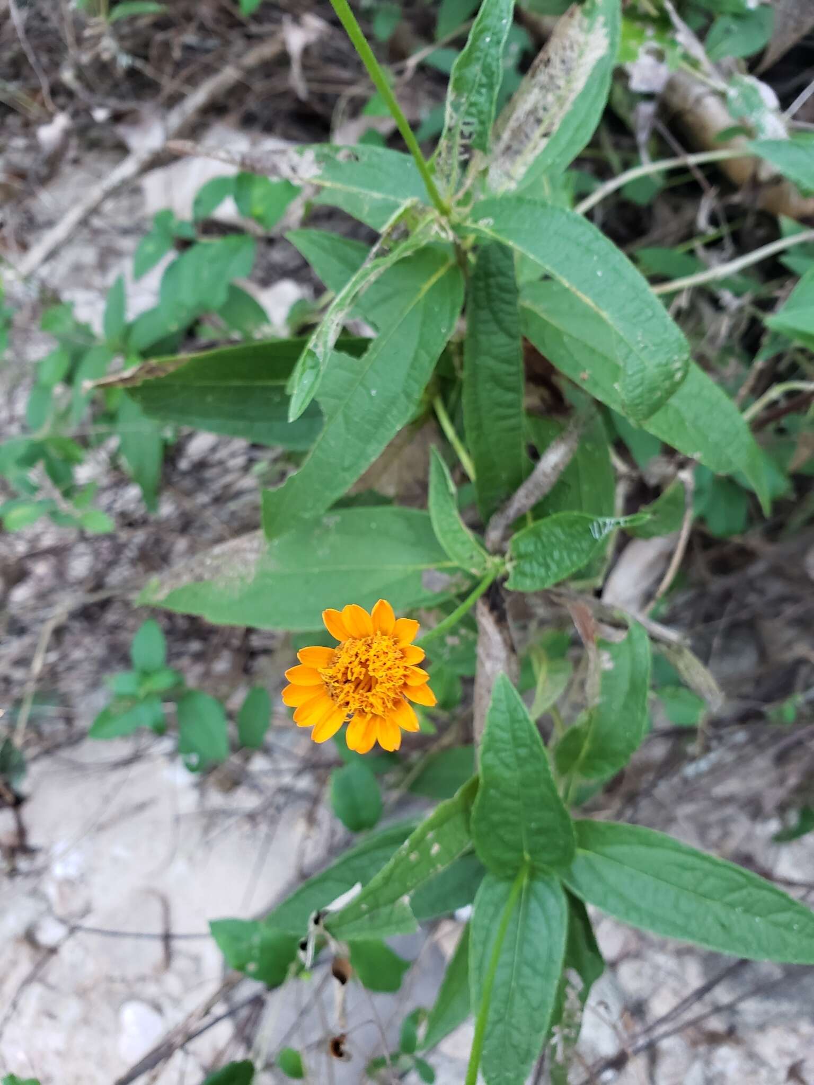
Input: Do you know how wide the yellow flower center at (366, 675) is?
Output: 2.0 cm.
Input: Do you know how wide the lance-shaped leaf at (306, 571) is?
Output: 2.9 cm.
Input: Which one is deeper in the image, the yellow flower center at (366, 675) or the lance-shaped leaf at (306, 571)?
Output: The lance-shaped leaf.
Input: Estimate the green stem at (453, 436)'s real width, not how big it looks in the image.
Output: 0.3 cm.
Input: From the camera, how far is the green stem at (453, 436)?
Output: 29.3 cm.
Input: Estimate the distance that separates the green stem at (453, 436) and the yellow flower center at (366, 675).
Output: 8.7 cm.
